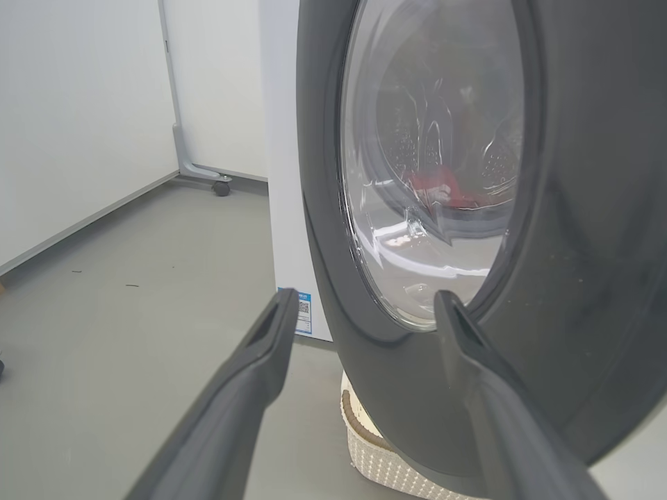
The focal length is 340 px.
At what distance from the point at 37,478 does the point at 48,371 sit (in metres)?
0.208

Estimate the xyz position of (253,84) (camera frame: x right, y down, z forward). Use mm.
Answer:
(-241, -503, 1080)

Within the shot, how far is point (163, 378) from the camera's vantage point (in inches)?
24.67

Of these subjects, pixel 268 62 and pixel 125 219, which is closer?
pixel 268 62

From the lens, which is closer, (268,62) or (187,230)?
(268,62)

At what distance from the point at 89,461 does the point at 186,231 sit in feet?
2.304

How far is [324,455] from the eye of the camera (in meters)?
0.512

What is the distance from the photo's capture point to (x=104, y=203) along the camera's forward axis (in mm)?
1014

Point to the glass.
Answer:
[438,187]

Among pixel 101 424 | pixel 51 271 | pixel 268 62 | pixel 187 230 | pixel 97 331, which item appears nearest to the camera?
pixel 268 62

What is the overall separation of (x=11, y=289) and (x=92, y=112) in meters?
0.466

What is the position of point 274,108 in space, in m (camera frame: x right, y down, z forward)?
(-0.078, -0.190, 0.475)

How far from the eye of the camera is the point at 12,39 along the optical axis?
0.709 metres

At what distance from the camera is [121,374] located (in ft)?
2.067

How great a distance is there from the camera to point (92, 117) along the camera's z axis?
0.920 m

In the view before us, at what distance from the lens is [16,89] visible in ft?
2.426

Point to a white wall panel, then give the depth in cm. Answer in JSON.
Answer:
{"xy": [31, 139], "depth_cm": 79.2}

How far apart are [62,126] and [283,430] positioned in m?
0.858

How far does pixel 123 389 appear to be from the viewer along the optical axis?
0.602 meters
